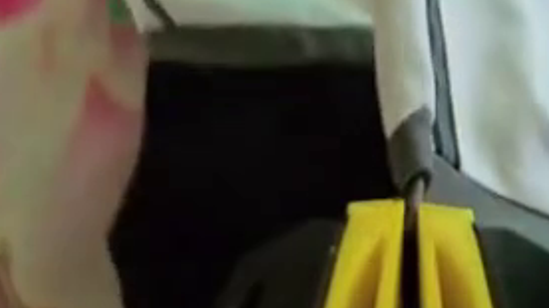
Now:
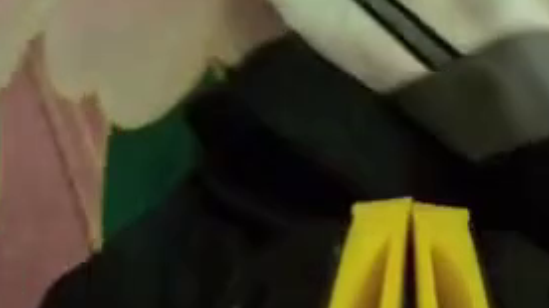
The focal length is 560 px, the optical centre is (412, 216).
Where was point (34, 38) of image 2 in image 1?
[1, 246]
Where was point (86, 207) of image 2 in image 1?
out of view
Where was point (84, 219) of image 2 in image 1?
out of view
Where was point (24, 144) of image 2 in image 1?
out of view
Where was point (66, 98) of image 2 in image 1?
out of view
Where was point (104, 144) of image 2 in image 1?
out of view
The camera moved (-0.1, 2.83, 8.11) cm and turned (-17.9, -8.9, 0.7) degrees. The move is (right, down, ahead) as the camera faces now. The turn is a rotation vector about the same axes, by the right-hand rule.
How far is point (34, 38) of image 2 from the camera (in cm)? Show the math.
Same point in image 1: (1, 246)
Lens distortion: too large to triangulate
Depth by eye ≈ 32.2 cm
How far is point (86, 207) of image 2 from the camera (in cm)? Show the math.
Same point in image 1: out of view, so can't triangulate
Depth by eye ≈ 28.8 cm
